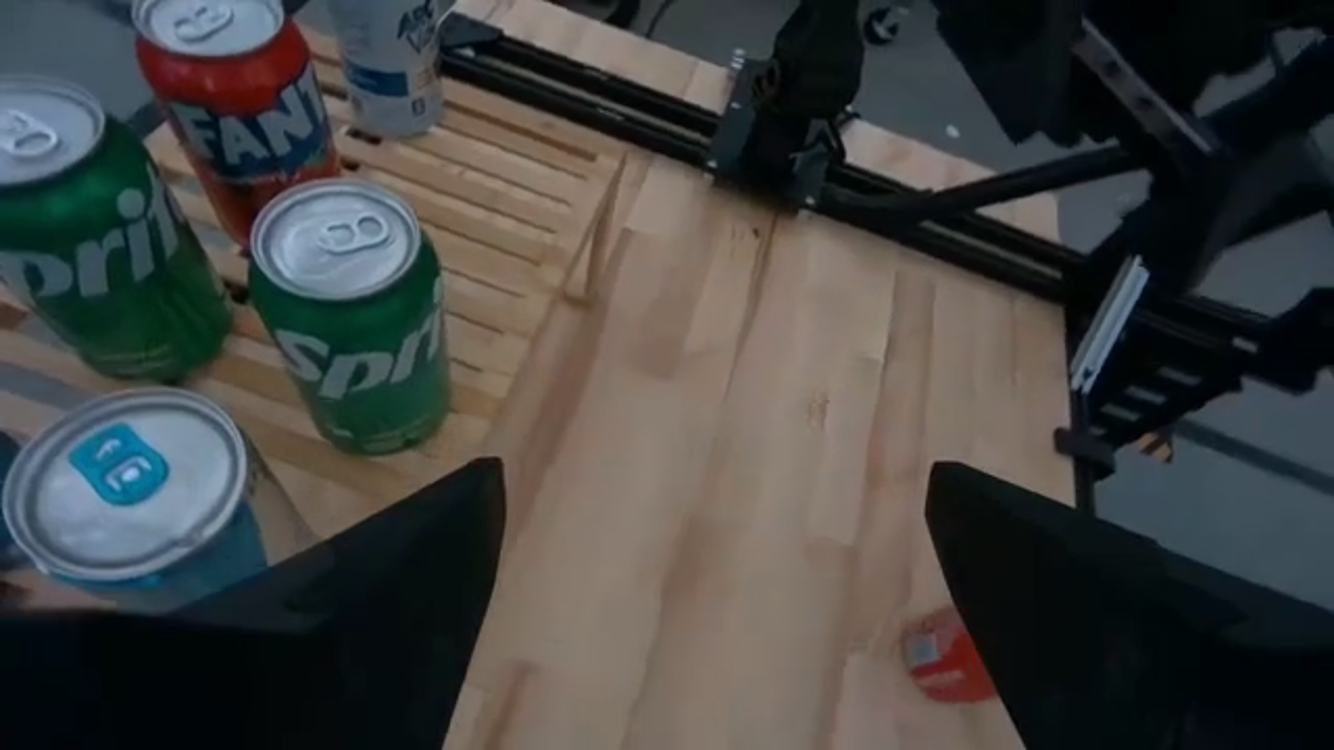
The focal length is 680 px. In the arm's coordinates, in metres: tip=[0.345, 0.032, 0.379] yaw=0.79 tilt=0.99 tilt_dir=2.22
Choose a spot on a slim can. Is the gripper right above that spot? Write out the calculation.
Slim can: at (219, 48)
Spot straight below the gripper: below the image
Gap right in the image ≈ -0.179 m
Gap up in the image ≈ 0.214 m
Image right, in the arm's axes = (cos(yaw), sin(yaw)) = (cos(0.79), sin(0.79)) = (0.704, 0.710)
Image up, in the arm's axes = (-sin(yaw), cos(yaw)) = (-0.710, 0.704)
Move = gap right × image right + gap up × image up = -0.179 × (0.704, 0.710) + 0.214 × (-0.710, 0.704) = (-0.278, 0.024) m
Goal = tip + move = (0.345, 0.032) + (-0.278, 0.024) = (0.067, 0.056) m
Length of the move = √((-0.278)² + 0.024²) = 0.279 m
Lined up (within 0.02 m)? 0.279 ≥ 0.02, so no
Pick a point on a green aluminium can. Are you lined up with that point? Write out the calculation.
Green aluminium can: at (344, 263)
Spot straight below the gripper: below the image
Gap right in the image ≈ -0.106 m
Gap up in the image ≈ 0.117 m
Image right, in the arm's axes = (cos(yaw), sin(yaw)) = (cos(0.79), sin(0.79)) = (0.704, 0.710)
Image up, in the arm's axes = (-sin(yaw), cos(yaw)) = (-0.710, 0.704)
Move = gap right × image right + gap up × image up = -0.106 × (0.704, 0.710) + 0.117 × (-0.710, 0.704) = (-0.158, 0.007) m
Goal = tip + move = (0.345, 0.032) + (-0.158, 0.007) = (0.187, 0.039) m
Length of the move = √((-0.158)² + 0.007²) = 0.158 m
Lined up (within 0.02 m)? 0.158 ≥ 0.02, so no
